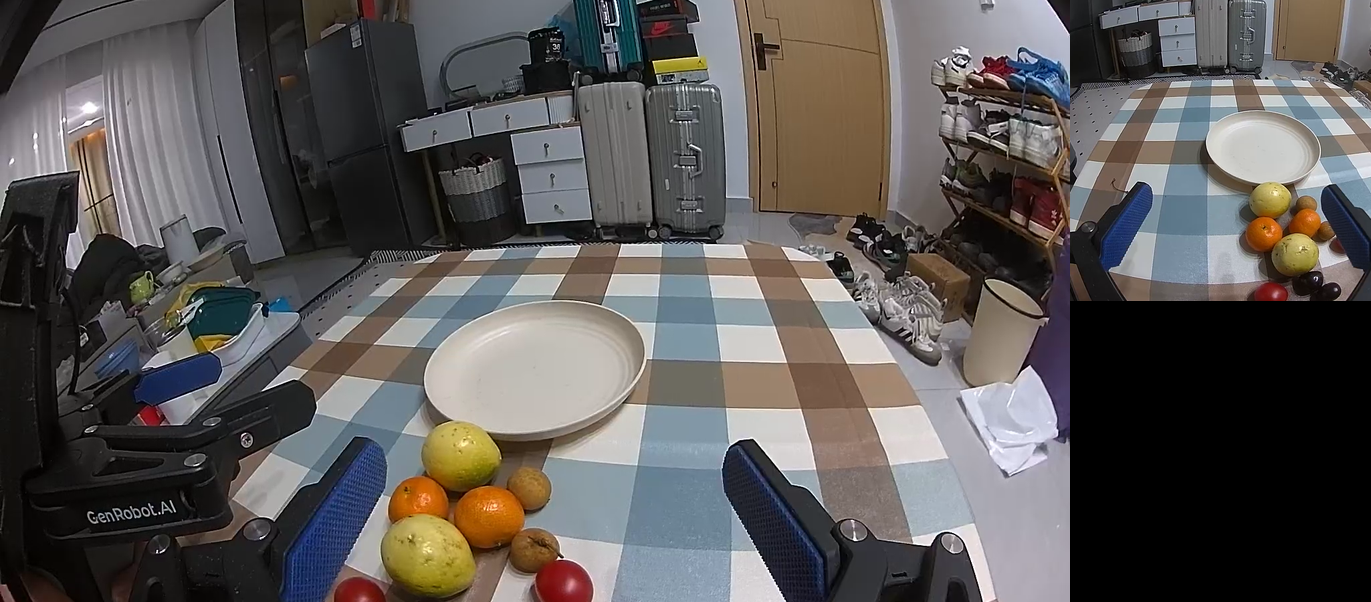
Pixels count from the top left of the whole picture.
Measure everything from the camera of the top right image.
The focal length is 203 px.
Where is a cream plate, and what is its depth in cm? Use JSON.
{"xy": [1294, 130], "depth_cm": 39.3}
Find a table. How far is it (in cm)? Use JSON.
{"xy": [1176, 130], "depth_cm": 40.2}
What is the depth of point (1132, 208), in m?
0.083
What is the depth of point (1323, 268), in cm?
17.8
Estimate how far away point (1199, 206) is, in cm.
25.8
